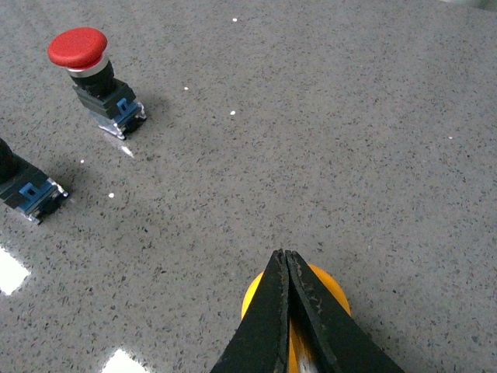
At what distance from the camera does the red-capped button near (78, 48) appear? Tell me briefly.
The z-distance from the camera to the red-capped button near (78, 48) is 197 millimeters.
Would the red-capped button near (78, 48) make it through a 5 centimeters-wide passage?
yes
